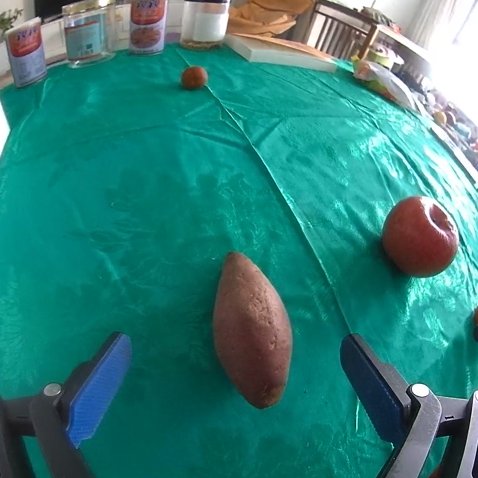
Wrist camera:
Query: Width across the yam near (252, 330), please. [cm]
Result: 3.6cm
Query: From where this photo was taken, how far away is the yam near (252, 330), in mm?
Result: 109mm
